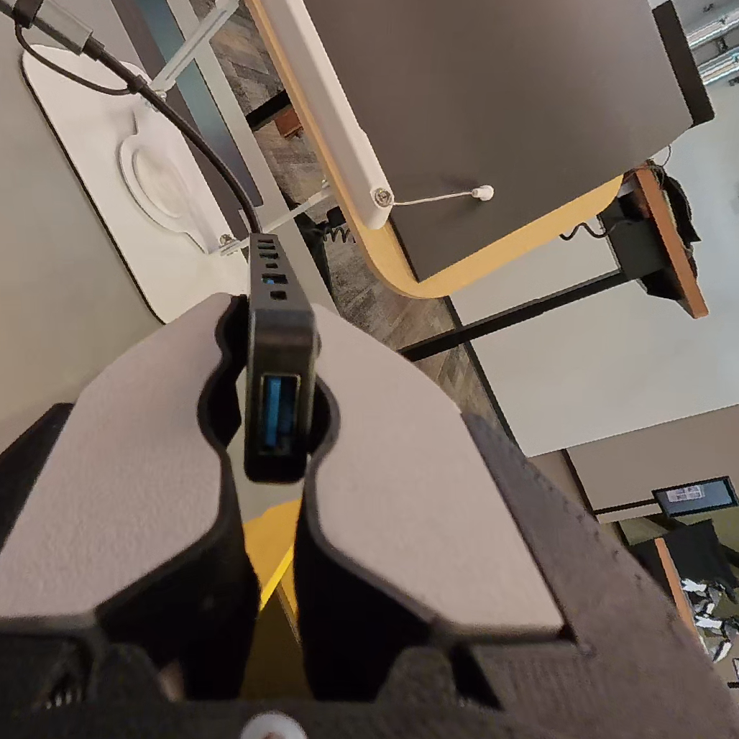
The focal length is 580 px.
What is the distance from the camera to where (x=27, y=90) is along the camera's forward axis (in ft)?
1.151

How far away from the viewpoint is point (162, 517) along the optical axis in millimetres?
72

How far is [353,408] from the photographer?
0.095m

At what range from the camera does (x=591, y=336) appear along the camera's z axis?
4755mm

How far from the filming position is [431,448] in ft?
0.294

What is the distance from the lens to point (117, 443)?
0.081 m

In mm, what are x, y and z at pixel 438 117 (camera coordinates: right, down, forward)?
(43, -171, 400)

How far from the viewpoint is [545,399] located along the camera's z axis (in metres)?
4.991

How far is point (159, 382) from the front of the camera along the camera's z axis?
93 mm

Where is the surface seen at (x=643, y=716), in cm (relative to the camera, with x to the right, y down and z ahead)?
(2.5, 3.3, 6.2)

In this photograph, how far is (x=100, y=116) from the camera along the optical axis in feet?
1.345

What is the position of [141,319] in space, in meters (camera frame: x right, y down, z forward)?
(-0.161, -0.035, 0.381)
